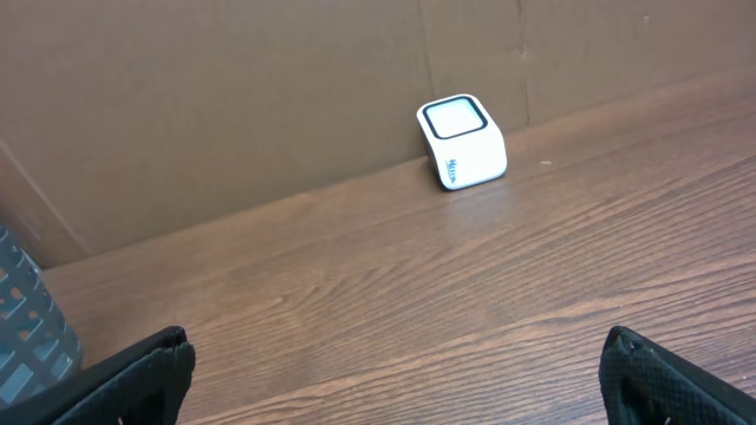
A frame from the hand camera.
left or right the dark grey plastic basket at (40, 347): left
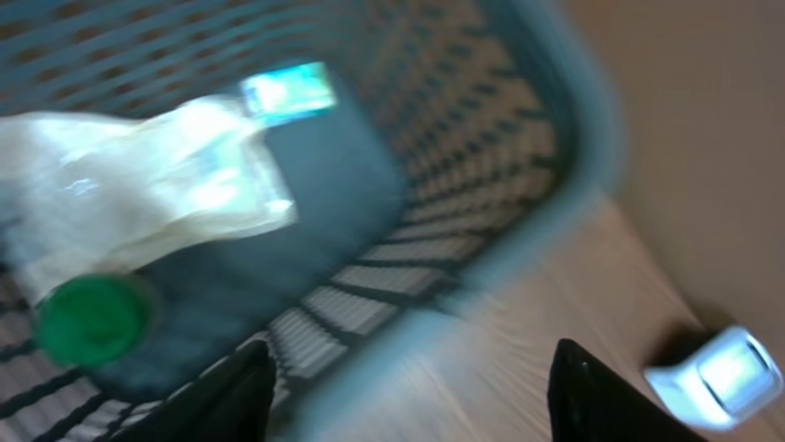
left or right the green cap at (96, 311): left
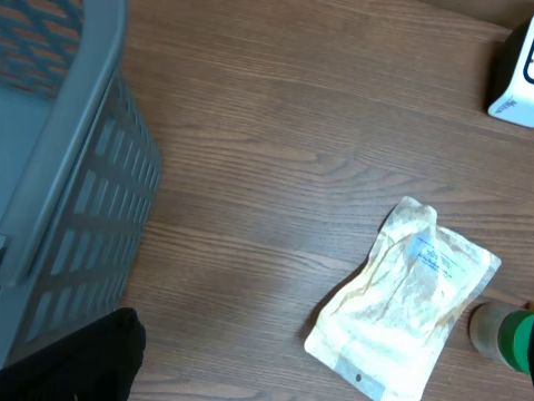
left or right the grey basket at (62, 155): left
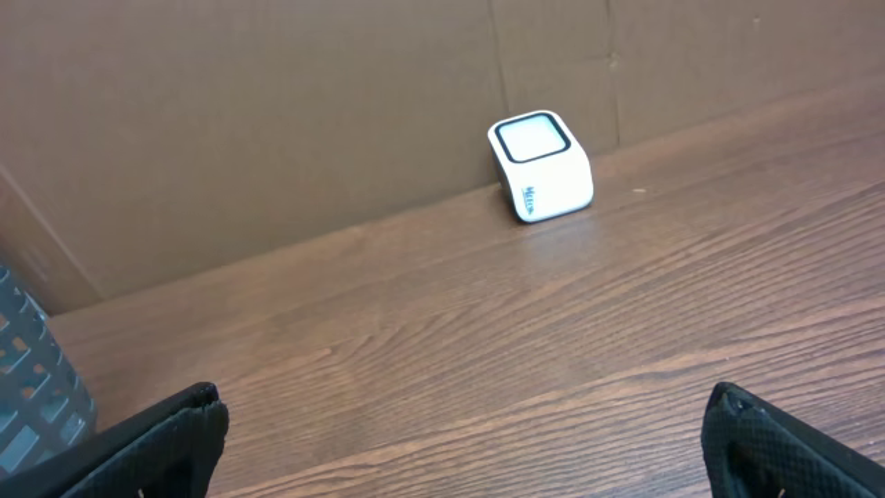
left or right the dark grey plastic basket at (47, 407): left
